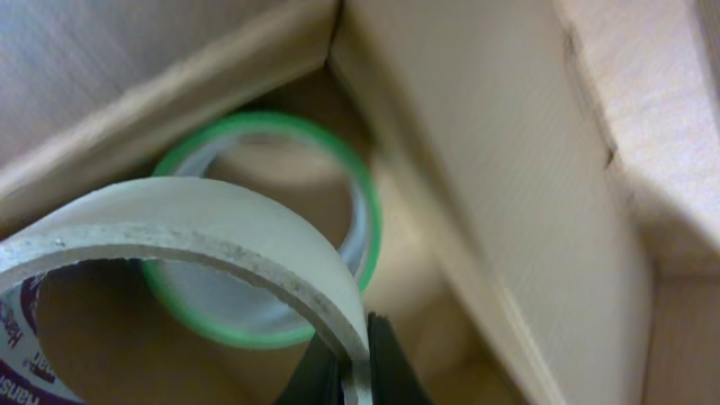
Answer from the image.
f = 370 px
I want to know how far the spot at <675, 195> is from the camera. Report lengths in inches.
7 inches.

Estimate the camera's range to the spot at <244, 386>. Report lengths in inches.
8 inches.

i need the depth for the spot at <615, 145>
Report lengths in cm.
18 centimeters.

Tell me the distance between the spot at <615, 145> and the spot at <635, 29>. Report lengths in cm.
5 centimeters.

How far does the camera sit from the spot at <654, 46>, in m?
0.15 meters.

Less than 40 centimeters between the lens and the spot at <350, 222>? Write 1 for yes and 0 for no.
1

